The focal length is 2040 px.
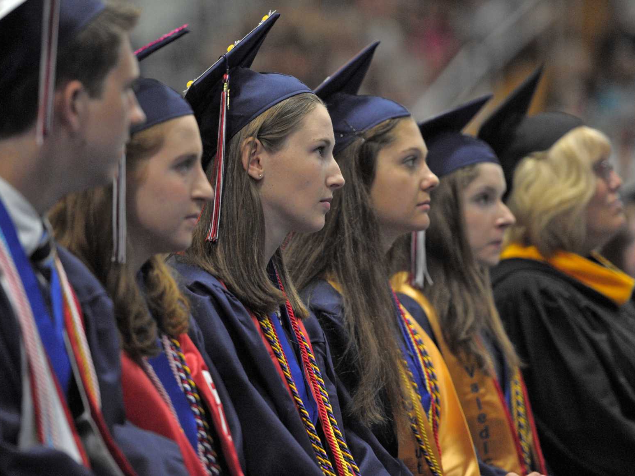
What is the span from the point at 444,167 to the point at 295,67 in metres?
8.25

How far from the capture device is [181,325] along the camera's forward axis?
173 inches

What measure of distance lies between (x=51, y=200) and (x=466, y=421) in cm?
359

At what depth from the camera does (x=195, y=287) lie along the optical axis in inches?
198

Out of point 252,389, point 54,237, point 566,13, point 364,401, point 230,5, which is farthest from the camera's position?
point 566,13

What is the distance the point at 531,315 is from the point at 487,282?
560 millimetres

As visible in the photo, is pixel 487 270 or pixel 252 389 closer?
pixel 252 389

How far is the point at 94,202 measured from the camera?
414 cm

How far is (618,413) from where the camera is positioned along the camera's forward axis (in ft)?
25.1

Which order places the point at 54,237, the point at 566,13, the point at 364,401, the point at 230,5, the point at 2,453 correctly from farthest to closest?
the point at 566,13
the point at 230,5
the point at 364,401
the point at 54,237
the point at 2,453

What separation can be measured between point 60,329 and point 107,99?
41 cm

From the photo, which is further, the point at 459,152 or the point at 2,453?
the point at 459,152

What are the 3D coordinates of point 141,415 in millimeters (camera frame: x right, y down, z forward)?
(-346, 348, 4004)

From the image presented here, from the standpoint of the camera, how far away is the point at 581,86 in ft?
69.8

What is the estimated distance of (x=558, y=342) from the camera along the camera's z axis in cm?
791

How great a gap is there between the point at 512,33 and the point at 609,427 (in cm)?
1312

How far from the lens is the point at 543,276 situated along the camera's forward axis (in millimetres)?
8270

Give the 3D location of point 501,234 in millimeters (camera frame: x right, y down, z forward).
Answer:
(670, -13, 7462)

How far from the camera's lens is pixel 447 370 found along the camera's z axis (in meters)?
6.71

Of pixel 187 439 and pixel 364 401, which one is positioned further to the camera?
pixel 364 401

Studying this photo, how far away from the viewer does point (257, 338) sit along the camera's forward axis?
5038 mm

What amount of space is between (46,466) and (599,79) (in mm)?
19427

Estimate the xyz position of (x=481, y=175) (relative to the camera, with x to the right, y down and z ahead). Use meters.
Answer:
(0.60, -0.23, 7.48)
